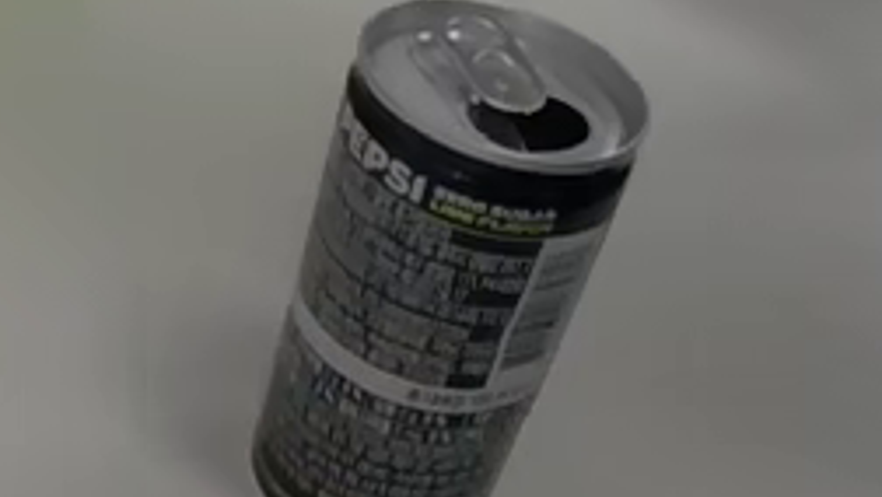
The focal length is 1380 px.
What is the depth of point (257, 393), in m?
0.314
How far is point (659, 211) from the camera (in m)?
0.406
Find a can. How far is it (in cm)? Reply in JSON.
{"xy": [463, 190], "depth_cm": 22.4}
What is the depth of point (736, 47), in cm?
50.3
